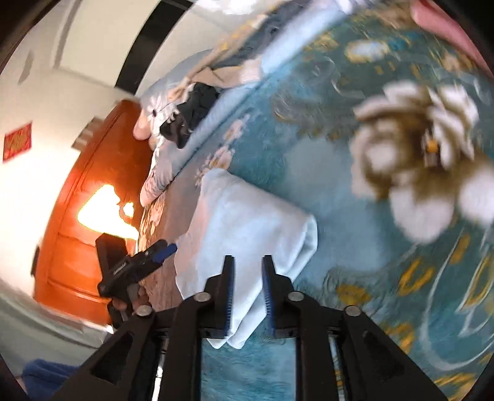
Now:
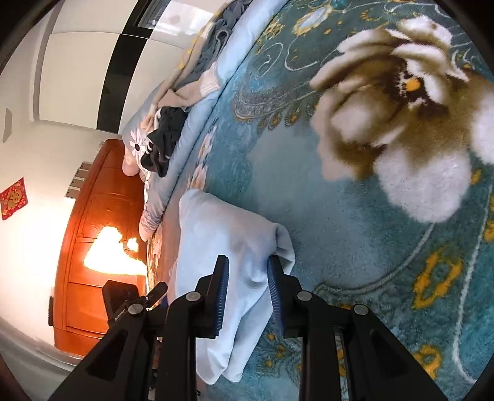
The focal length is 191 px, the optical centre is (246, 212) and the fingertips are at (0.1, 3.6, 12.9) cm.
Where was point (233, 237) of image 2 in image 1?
[272, 222]
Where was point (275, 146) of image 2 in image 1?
[314, 153]
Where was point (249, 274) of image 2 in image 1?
[280, 254]
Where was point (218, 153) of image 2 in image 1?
[249, 142]
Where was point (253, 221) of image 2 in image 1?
[293, 212]
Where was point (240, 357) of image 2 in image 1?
[249, 324]
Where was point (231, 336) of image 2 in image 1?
[247, 306]
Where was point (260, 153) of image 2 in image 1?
[298, 155]
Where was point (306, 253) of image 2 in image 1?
[326, 243]
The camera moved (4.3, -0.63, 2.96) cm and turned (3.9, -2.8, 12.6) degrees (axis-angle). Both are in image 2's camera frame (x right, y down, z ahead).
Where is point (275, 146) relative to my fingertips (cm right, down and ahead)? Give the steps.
In image 1: (314, 153)
Lens distortion: too large to triangulate
Depth ≈ 16.5 cm
Right of the camera ≈ 2.7 cm
Down from the camera ≈ -6.1 cm
Offset = (right, down, depth) - fingertips = (2.7, -6.1, 16.5) - (0.1, 3.6, 12.9) = (2.6, -9.7, 3.6) cm
Between the fingers? no
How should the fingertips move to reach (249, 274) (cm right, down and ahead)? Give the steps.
In image 1: (280, 254)
Lens distortion: small
Without the rotation = (280, 254) rotated by (-3.9, 2.8, -12.6) degrees = (300, 259)
Shift in x = 300 - 249 = 51 px
Pixels from centre = 300 - 246 = 54 px
Depth = (focal length × move right - pixels from centre × move ahead) / shift = (191 × 4.3 - 54 × 2.96) / 51 = (821.3 - 159.84) / 51 = 661.46 / 51 = 13.0 cm
Right of the camera ≈ 0.2 cm
Down from the camera ≈ 4.4 cm
Offset = (right, down, depth) - fingertips = (0.2, 4.4, 13.0) - (0.1, 3.6, 12.9) = (0.1, 0.8, 0.1) cm
Between the fingers? yes
